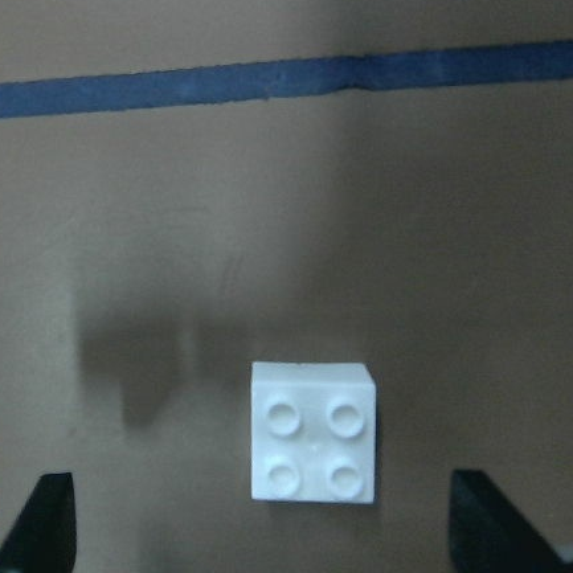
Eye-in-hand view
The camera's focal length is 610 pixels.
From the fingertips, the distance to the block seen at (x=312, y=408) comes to 2 cm.
